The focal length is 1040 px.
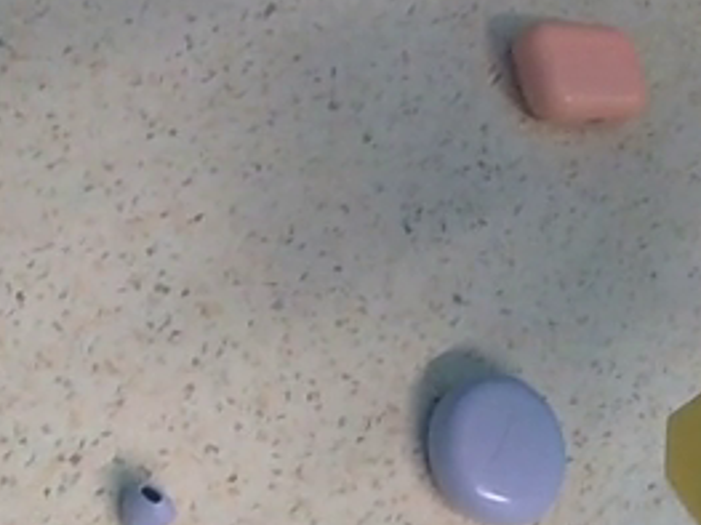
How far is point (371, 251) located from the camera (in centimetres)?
37.4

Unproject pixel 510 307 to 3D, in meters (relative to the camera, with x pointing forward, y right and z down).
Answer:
(0.396, 0.059, 0.016)

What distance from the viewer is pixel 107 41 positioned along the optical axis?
350 millimetres

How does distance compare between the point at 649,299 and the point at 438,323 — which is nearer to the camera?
the point at 438,323

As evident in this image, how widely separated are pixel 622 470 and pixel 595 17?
0.663 ft

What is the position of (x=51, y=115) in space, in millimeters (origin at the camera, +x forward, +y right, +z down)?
(332, -98, -48)

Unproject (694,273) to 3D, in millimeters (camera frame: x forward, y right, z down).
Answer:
(446, 144, 3)

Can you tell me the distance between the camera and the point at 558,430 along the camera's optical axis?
1.200 ft

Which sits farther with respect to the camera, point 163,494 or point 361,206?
point 361,206

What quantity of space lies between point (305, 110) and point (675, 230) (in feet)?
0.575

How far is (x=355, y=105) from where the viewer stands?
0.391m

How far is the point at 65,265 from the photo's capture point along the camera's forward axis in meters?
0.320

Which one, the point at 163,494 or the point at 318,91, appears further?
the point at 318,91

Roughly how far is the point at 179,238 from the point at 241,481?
7.9cm

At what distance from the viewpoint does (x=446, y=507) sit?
35.7 cm

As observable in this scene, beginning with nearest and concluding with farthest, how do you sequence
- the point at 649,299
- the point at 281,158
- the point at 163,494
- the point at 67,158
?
1. the point at 163,494
2. the point at 67,158
3. the point at 281,158
4. the point at 649,299

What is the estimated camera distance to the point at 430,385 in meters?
0.369

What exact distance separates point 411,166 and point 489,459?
0.367ft

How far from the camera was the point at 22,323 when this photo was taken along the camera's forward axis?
0.308 m

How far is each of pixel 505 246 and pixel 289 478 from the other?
0.128 m

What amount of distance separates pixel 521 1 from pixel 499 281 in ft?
0.442

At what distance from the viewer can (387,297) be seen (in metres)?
0.371

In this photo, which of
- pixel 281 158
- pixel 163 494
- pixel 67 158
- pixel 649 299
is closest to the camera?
pixel 163 494
